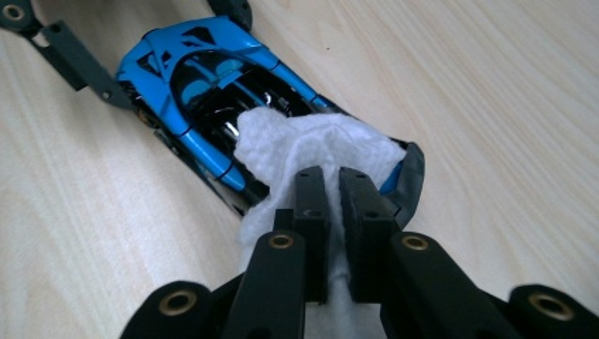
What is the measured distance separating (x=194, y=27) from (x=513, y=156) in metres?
0.185

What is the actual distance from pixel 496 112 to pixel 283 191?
15.6 cm

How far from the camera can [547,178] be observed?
0.169 meters

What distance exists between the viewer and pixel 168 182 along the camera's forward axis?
0.140 metres

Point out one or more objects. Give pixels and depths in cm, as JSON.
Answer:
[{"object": "white wipe", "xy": [311, 149], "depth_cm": 9.9}]

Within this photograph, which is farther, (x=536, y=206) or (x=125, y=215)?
(x=536, y=206)

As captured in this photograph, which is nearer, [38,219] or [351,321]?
[351,321]

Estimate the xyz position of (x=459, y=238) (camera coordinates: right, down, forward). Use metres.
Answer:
(0.078, 0.033, 0.148)

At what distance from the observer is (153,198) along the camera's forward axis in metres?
0.136

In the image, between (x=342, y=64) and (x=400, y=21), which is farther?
(x=400, y=21)

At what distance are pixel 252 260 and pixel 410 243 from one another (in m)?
0.035

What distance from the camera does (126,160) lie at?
0.464 feet

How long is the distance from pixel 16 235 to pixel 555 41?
333 millimetres

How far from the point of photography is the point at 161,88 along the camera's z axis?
0.434 ft

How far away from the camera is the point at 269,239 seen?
6.9cm

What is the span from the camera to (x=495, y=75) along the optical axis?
196 mm

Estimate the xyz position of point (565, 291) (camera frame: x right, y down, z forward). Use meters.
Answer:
(0.126, 0.058, 0.144)

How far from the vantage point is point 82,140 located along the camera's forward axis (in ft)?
0.467
